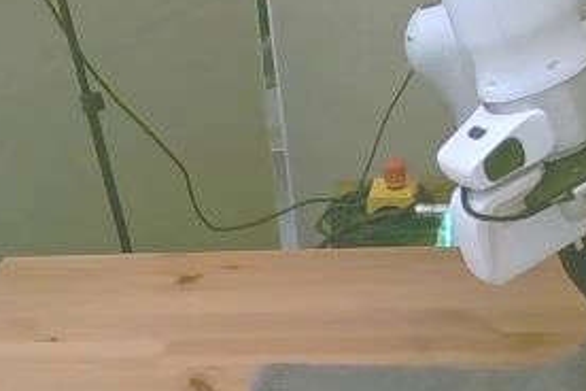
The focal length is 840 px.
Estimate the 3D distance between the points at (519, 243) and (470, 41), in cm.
15.0
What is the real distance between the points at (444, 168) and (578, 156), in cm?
9.6
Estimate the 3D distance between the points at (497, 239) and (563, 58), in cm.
13.3
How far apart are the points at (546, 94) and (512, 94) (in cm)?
2.3
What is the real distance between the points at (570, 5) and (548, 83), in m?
0.051
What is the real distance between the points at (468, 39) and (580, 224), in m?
0.165
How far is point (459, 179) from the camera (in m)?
0.592
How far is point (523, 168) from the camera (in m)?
0.584
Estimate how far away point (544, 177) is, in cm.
60.9
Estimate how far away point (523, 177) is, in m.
0.592
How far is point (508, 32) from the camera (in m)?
0.544
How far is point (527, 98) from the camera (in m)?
0.569
